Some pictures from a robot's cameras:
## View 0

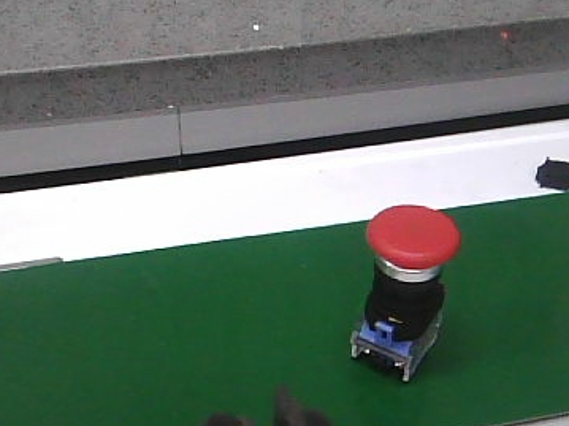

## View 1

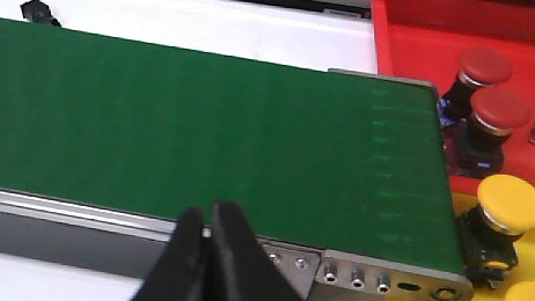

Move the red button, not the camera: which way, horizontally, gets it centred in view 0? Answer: Left
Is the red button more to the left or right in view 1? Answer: Right
